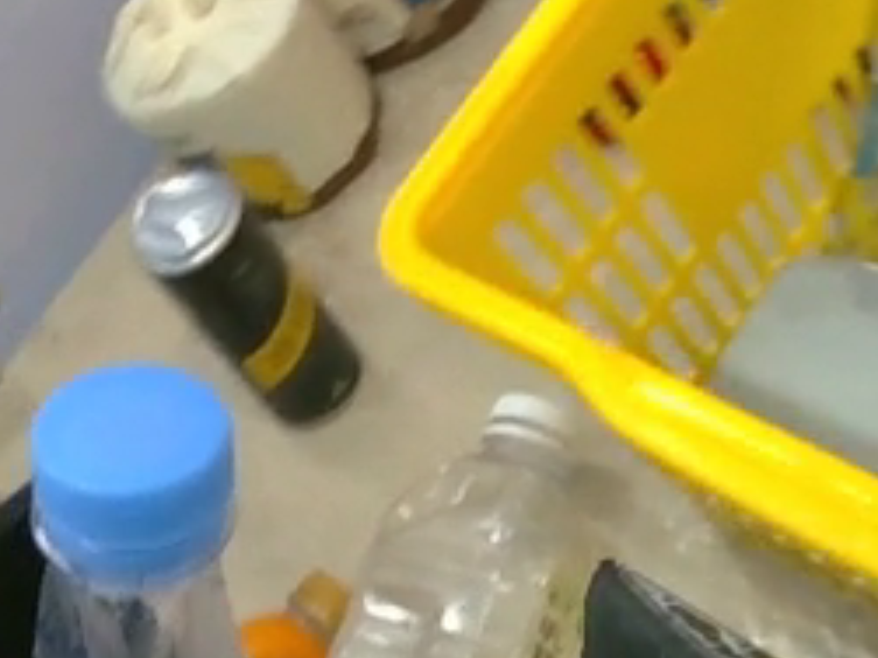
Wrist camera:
<question>To push the blue cap at [127, 442] off the nearer of the photo's left and right edges, which side of it do I poke, left or right?</question>
<answer>Right</answer>
<question>Using clock directions with 12 straight ahead, is the yellow basket at [655, 145] nearer 9 o'clock or 3 o'clock for someone in front of the camera facing it?</question>
<answer>9 o'clock</answer>
<question>If the frame stays fixed, which way must the picture move to put the yellow basket at [655, 145] in the centre, left or right?</question>
<answer>Left</answer>
<question>Which side edge of the frame is the blue cap at [127, 442] closest to: right or left?</question>
<answer>Left</answer>
